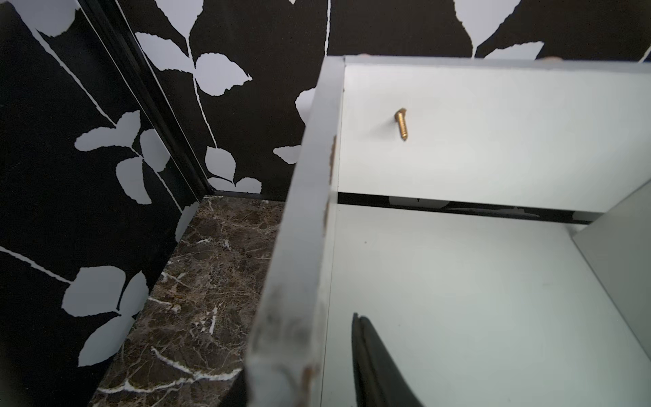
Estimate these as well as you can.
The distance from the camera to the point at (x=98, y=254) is 354 mm.
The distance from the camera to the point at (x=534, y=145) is 121 mm.
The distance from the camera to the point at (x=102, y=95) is 341 mm.
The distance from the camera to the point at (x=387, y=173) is 151 mm.
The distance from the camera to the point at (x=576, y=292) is 146 mm.
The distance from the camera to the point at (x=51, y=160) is 288 mm.
